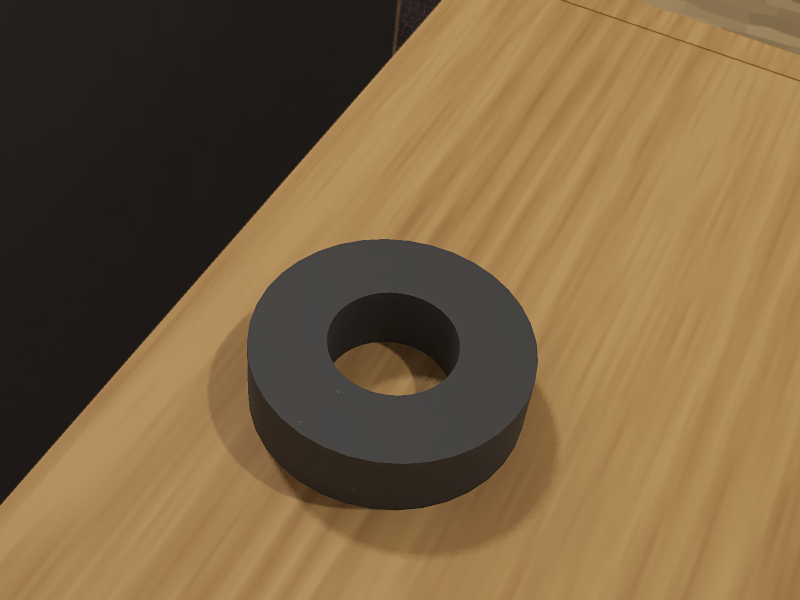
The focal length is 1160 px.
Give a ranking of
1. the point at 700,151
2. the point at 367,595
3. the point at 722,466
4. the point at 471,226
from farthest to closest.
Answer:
the point at 700,151 → the point at 471,226 → the point at 722,466 → the point at 367,595

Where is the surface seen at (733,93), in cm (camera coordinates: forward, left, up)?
(38.7, -11.1, 6.9)

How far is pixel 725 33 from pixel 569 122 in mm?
82

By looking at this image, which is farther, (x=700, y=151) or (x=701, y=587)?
(x=700, y=151)

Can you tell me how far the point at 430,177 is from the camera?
34.6cm

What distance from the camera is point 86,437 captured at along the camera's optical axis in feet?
0.898

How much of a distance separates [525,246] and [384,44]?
1.003 metres

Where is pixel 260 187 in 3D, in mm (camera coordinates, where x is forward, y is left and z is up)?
(1065, 128, 103)

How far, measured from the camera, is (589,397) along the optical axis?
0.967 ft

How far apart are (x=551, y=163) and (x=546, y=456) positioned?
10.9 centimetres

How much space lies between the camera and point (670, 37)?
0.406 m

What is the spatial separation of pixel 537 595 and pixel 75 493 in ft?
0.350

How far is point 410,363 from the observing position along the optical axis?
0.975ft

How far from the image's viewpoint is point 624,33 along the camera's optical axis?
40.5 centimetres

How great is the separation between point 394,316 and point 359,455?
50 mm

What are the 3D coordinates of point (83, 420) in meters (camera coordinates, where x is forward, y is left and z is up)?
(0.277, 0.076, -0.029)

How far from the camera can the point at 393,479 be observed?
25.8cm

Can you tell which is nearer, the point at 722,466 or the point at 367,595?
the point at 367,595

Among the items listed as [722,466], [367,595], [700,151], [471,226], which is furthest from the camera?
[700,151]

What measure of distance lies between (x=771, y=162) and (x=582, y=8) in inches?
3.69

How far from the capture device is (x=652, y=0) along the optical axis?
1005 mm

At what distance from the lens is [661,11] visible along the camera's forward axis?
0.416 meters
